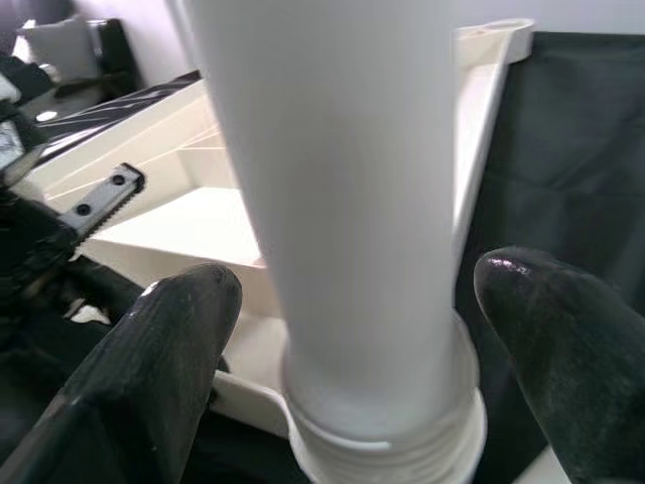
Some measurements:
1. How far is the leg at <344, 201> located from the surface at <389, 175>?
Approx. 0.8 cm
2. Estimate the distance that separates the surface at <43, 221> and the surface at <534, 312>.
Approx. 14.5 cm
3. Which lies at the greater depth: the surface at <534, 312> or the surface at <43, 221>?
The surface at <43, 221>
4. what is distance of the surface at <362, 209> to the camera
Approx. 6.4 cm
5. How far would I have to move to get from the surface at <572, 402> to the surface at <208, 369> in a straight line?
Approx. 6.3 cm
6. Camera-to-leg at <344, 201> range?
Approx. 6.4 cm
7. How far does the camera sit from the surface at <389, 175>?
Approx. 6.3 cm
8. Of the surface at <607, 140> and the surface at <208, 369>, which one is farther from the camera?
The surface at <607, 140>
